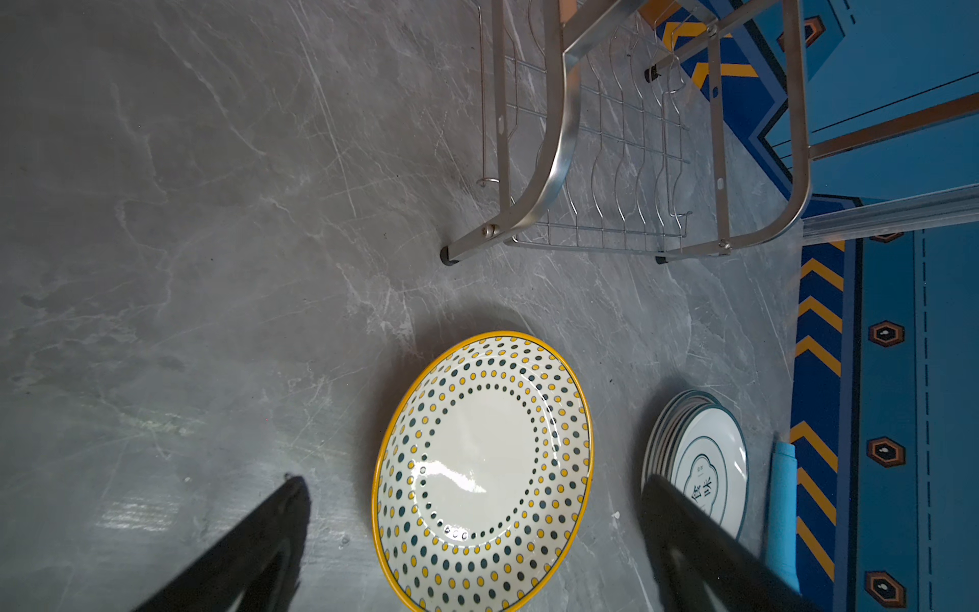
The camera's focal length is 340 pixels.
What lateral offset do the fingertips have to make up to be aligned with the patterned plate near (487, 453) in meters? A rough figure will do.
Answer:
The lateral move that lines the hand up with the patterned plate near (487, 453) is 0.01m to the right.
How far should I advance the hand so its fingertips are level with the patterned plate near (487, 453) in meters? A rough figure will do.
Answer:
Moving straight along its axis, the tool tip reaches the level of the patterned plate near (487, 453) after 0.15m.
